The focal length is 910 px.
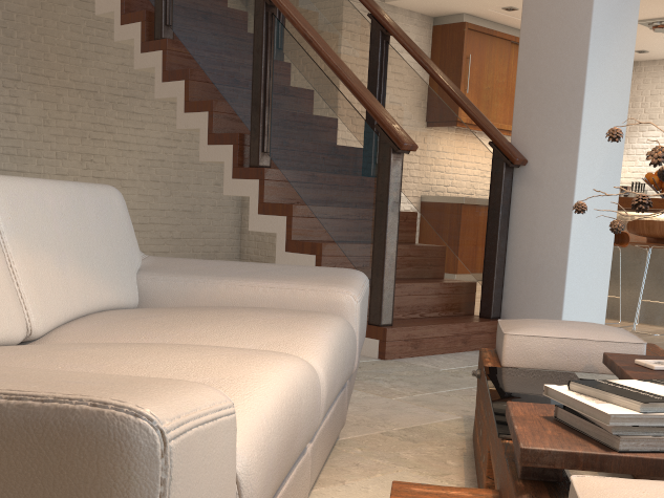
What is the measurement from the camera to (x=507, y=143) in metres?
5.13

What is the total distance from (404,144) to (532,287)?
1210 millimetres

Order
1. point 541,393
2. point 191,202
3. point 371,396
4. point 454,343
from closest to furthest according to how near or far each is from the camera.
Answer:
point 541,393 < point 371,396 < point 454,343 < point 191,202

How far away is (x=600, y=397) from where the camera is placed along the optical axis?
1.44m

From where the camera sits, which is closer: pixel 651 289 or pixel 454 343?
pixel 454 343

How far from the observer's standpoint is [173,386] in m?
1.11

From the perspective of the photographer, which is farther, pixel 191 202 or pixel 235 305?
pixel 191 202

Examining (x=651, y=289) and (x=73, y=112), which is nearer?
(x=651, y=289)

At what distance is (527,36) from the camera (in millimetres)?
5124

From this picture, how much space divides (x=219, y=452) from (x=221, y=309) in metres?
1.37

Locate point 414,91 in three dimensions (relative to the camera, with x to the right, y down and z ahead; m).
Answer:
(0.50, -0.92, 5.64)

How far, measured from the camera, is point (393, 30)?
571cm

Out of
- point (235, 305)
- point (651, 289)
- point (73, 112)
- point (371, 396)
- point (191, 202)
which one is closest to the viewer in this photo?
point (235, 305)

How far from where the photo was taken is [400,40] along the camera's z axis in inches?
223

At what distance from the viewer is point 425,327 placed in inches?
184

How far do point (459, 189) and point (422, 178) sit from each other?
11.9 inches

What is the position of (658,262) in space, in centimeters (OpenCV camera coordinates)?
(240, 10, 673)

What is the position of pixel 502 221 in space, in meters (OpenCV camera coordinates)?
(0.95, -0.15, 5.13)

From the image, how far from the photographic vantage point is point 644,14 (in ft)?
31.4

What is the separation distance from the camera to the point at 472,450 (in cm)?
280

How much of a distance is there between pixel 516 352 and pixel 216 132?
11.0 feet

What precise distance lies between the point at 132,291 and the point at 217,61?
3.03 metres

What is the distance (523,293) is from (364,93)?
1412 millimetres
